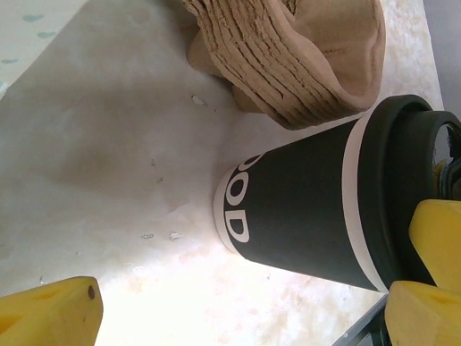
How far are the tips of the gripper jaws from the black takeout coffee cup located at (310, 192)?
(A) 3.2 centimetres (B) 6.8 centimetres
B
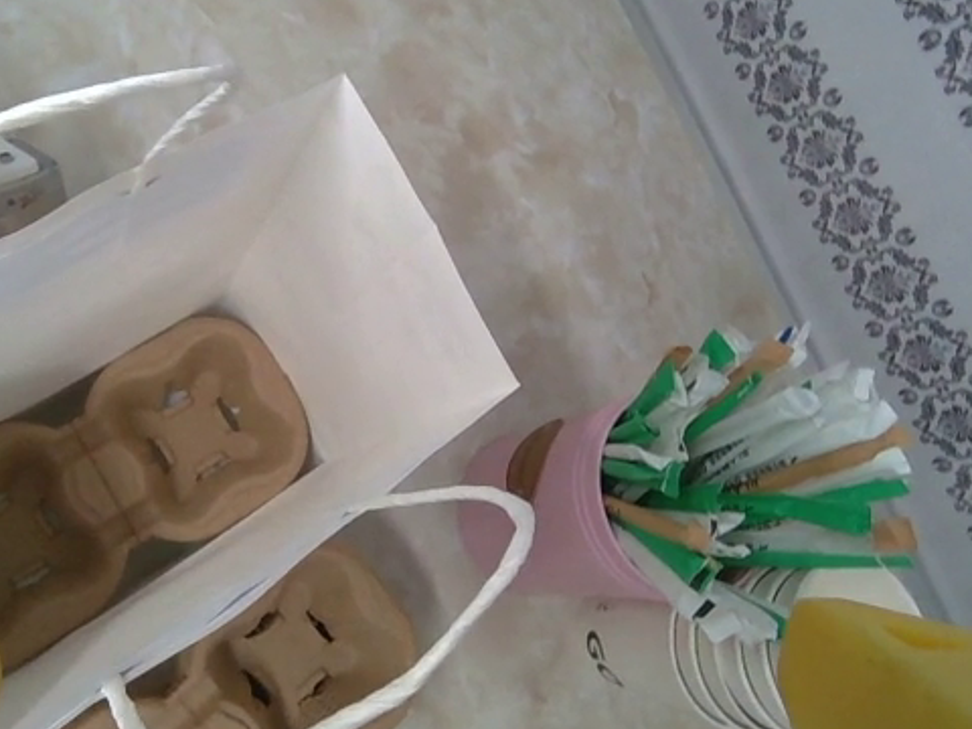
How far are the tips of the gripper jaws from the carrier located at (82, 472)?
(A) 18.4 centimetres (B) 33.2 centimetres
B
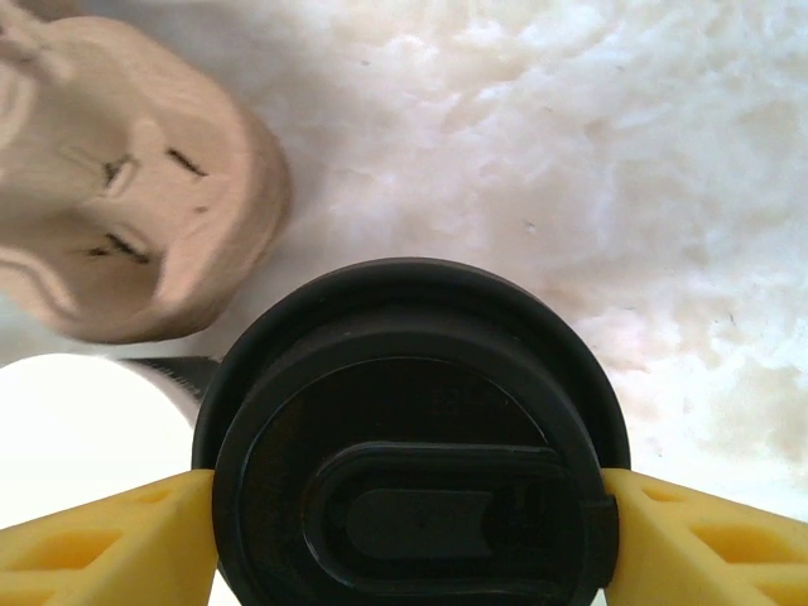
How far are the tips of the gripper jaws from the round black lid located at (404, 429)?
1.8 centimetres
